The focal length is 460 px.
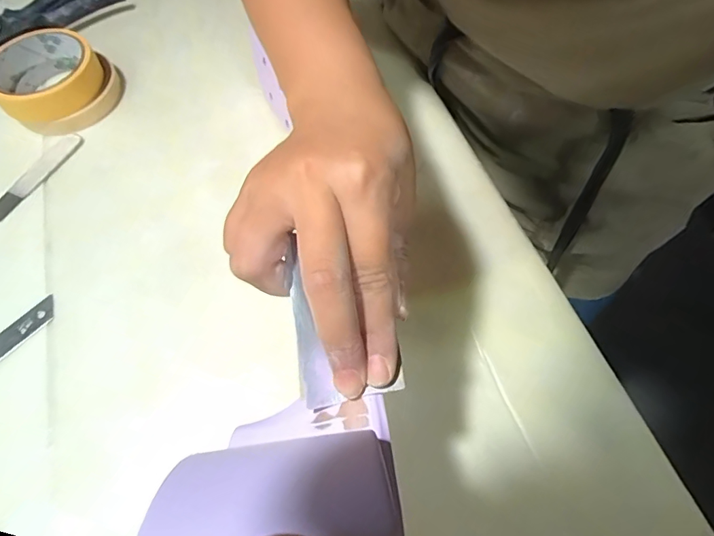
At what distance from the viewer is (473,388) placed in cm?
27.8

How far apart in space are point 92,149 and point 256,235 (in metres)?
0.28

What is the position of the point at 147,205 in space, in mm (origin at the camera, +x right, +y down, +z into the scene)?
(-167, -49, 359)

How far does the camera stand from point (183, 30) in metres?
0.45

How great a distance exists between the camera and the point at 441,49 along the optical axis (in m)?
0.37

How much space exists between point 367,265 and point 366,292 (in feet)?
0.04

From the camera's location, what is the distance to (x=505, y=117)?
375 millimetres

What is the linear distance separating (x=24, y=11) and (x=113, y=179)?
231 millimetres

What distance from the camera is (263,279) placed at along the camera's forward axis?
7.03 inches

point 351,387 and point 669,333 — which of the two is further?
point 669,333

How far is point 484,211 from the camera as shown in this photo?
1.118 feet

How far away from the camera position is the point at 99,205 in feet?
1.16

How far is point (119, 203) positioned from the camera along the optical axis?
0.36 m

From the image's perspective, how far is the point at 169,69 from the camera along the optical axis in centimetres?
42.9

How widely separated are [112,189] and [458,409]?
0.31 metres

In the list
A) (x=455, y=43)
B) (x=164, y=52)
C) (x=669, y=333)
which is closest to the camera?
(x=455, y=43)

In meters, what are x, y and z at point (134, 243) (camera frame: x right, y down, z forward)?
(-0.171, -0.019, 0.347)

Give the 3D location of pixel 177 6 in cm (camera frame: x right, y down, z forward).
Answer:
(-18.7, -27.1, 47.2)

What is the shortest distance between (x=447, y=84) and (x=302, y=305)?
0.27 m

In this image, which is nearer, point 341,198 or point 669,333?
point 341,198

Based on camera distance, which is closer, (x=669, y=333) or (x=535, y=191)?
(x=535, y=191)

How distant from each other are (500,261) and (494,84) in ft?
0.46

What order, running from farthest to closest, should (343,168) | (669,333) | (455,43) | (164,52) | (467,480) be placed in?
(669,333), (164,52), (455,43), (467,480), (343,168)
